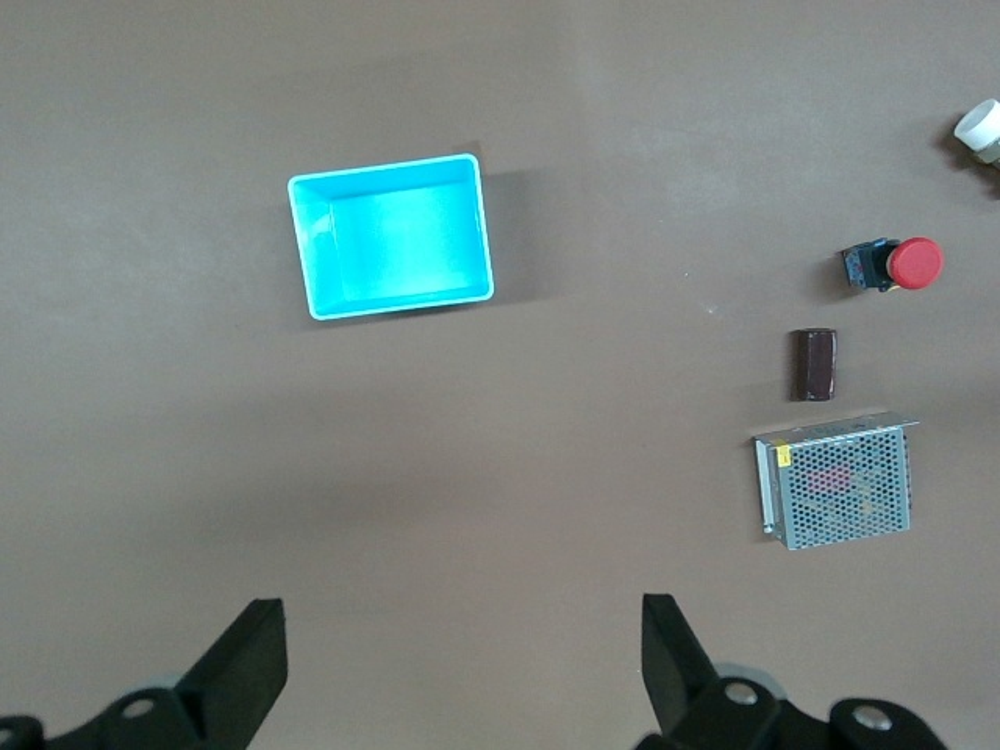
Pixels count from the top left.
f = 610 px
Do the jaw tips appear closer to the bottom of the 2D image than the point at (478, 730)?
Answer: no
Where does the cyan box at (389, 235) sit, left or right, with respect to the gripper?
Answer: left
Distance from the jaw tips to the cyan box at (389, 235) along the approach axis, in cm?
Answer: approx. 37.3 cm
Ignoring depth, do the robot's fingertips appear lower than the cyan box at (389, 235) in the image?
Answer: yes
